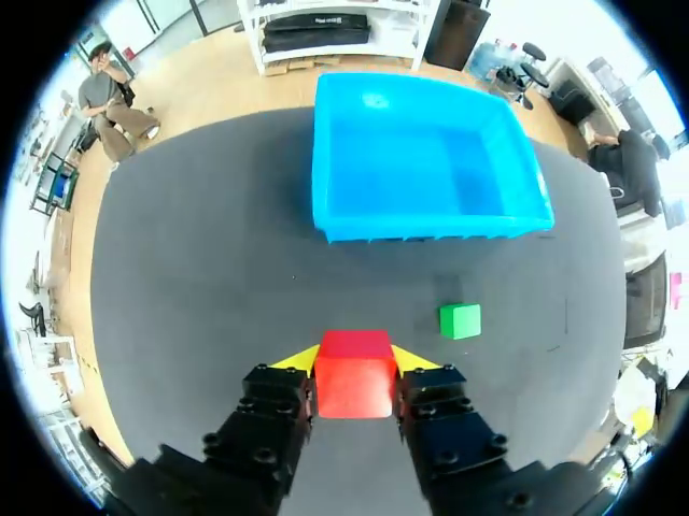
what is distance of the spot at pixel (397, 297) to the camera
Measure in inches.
8.3 in.

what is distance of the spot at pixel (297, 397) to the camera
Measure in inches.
2.7 in.

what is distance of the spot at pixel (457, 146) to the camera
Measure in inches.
9.3 in.

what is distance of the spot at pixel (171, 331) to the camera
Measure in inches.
7.3 in.

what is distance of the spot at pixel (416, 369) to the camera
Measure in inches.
3.3 in.

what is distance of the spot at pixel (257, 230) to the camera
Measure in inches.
8.3 in.

